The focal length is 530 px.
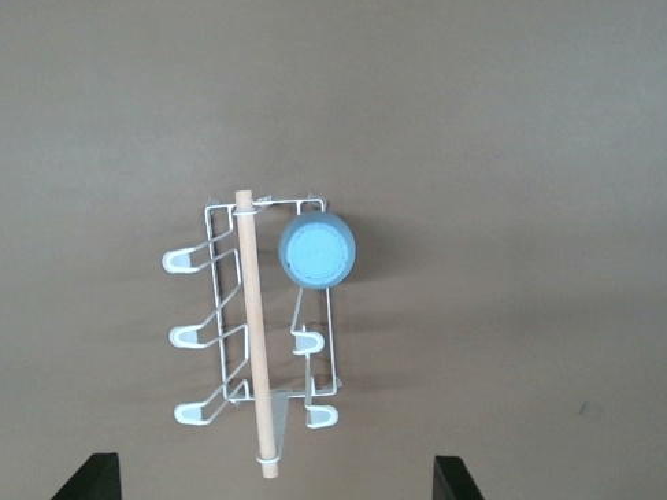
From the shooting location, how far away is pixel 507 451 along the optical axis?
2.096 feet

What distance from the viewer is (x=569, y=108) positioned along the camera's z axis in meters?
0.59

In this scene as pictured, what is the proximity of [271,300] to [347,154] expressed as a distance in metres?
0.18

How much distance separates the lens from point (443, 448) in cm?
63.6

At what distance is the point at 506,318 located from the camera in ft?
2.03

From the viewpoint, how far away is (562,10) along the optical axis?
1.906 ft

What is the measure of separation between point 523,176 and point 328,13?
274mm

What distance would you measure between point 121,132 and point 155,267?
15.4cm

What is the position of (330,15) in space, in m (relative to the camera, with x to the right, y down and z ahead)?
(-0.004, -0.246, 0.575)

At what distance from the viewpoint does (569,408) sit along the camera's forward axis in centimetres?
63.4

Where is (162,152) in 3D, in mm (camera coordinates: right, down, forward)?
(-189, -107, 586)

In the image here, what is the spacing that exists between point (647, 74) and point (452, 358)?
370 millimetres

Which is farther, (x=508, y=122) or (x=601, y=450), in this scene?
(x=601, y=450)

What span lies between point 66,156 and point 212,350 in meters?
0.27

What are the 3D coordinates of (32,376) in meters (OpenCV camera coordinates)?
(-0.363, 0.151, 0.612)

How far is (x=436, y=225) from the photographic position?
604 millimetres

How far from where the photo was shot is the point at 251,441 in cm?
63.0

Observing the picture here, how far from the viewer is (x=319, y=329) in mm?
615

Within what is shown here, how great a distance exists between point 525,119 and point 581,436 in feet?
1.25

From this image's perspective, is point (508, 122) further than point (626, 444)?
No

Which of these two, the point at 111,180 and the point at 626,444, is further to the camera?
the point at 626,444
